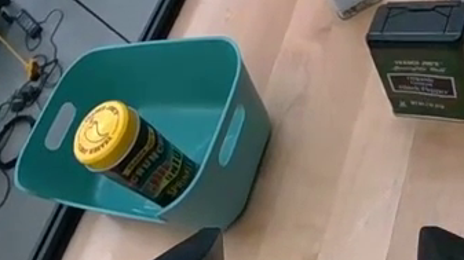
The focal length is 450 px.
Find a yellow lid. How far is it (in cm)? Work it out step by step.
Location: (110, 123)
Opposite edges: (85, 164), (124, 106)
Apparent span = √((124 - 85)² + (164 - 106)²) = 70 px
Physical span ≈ 4.6 cm
Depth = focal length × physical span / apparent span = 450 × 4.6 / 70 = 29.6 cm
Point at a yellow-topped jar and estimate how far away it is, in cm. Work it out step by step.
Location: (123, 149)
Opposite edges: (113, 179), (156, 129)
Apparent span = √((156 - 113)² + (179 - 129)²) = 66 px
Physical span ≈ 4.5 cm
Depth = focal length × physical span / apparent span = 450 × 4.5 / 66 = 30.7 cm
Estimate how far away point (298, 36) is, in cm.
41.5
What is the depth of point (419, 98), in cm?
30.1
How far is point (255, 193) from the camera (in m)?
0.356
